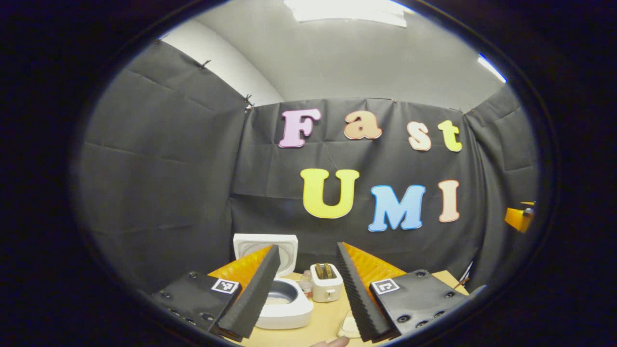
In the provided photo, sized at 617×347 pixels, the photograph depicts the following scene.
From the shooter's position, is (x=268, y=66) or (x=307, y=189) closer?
(x=307, y=189)

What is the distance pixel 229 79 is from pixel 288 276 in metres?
2.681

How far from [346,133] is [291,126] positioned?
1.454 feet

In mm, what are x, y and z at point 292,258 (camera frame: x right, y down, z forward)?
(-73, 416, 598)

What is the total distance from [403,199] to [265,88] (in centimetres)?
310.0

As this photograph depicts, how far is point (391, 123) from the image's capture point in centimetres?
94.4

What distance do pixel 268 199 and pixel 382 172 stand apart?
80.1cm

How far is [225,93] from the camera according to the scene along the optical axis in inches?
38.63

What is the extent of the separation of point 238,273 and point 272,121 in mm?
1332

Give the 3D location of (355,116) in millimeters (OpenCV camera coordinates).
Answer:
(350, -503, 1030)

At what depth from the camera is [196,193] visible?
2.508 ft

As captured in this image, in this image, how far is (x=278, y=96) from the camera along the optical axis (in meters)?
3.026

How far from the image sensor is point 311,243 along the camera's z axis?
0.918m

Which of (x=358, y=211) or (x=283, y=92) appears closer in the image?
(x=358, y=211)

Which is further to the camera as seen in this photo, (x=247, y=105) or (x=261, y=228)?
(x=247, y=105)

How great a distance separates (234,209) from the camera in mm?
1068

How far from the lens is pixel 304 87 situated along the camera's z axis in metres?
2.694

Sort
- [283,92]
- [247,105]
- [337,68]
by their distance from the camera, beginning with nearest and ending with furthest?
1. [247,105]
2. [337,68]
3. [283,92]

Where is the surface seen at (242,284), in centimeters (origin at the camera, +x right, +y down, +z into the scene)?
(-4.5, 8.2, 7.1)

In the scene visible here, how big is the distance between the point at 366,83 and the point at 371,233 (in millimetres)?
2831

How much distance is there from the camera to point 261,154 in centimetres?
117.2

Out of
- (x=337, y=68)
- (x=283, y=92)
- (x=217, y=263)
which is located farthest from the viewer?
(x=283, y=92)

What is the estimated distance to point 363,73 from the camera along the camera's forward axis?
6.553 ft
